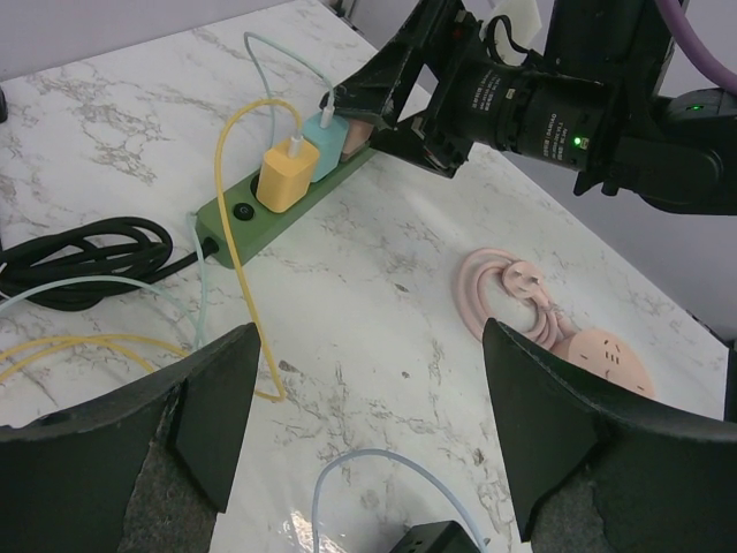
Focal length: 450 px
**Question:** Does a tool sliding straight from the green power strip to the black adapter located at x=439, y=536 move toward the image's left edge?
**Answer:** No

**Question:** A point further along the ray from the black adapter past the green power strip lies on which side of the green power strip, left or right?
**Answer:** Left

